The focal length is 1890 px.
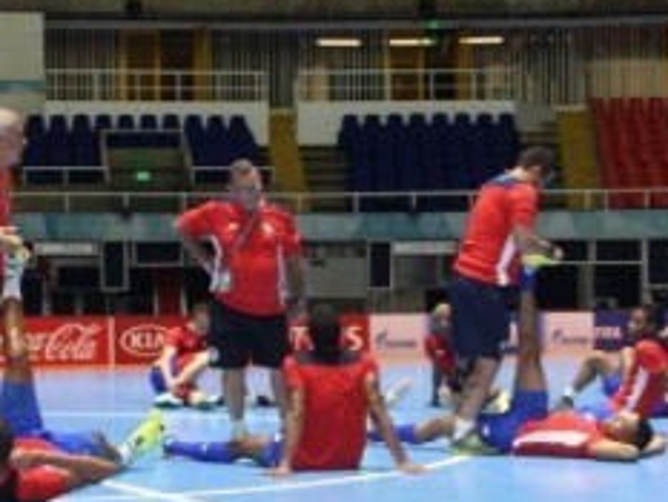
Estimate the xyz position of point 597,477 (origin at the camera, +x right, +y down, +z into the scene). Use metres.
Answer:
(1.61, 1.39, 11.66)

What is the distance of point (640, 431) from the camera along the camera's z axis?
12.8 metres

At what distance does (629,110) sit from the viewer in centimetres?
4515

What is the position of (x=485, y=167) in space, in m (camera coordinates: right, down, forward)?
(3.32, -1.82, 41.91)

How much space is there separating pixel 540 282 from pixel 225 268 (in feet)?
90.4

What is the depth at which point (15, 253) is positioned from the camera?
10.6 m

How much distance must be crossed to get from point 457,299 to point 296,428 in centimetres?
250

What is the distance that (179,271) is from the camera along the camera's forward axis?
38.8 m

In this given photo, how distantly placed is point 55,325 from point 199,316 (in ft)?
41.8

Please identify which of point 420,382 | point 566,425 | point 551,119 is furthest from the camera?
point 551,119

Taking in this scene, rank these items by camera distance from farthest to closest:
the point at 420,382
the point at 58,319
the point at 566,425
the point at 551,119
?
the point at 551,119, the point at 58,319, the point at 420,382, the point at 566,425

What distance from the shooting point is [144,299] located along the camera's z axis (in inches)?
1526

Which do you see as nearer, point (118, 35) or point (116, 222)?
point (116, 222)

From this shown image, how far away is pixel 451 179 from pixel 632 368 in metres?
27.0

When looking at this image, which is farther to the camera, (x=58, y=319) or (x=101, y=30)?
(x=101, y=30)

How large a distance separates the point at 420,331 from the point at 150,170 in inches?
312

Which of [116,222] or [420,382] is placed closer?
[420,382]

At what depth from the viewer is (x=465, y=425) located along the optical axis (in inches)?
528

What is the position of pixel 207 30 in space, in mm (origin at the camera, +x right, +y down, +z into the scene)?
(-3050, -5328, 45785)

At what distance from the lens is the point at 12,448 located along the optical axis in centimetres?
1008

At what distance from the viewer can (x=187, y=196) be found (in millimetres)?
38592

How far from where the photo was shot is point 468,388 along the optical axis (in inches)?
532

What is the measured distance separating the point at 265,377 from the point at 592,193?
55.9 ft
